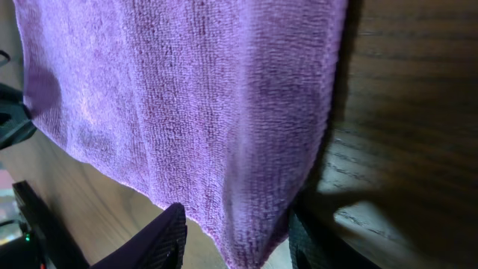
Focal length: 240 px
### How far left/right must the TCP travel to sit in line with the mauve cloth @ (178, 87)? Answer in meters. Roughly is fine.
left by 0.03

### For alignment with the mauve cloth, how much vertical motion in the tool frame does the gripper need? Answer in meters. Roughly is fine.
up by 0.04

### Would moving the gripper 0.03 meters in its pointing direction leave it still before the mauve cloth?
yep

